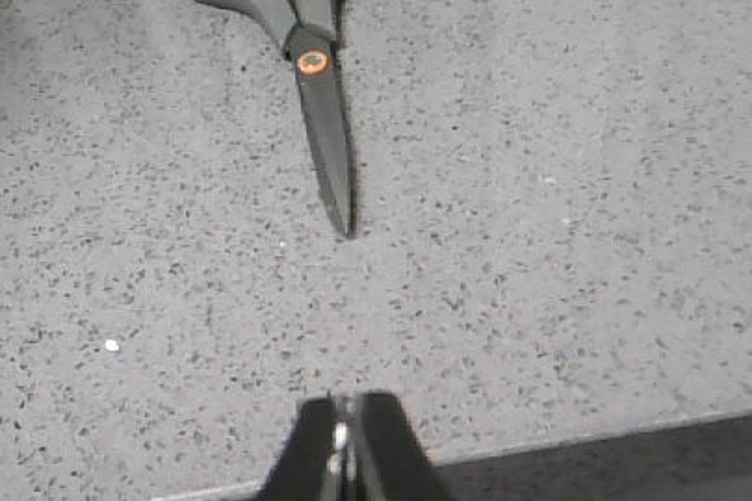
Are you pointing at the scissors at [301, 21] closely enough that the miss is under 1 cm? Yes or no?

no

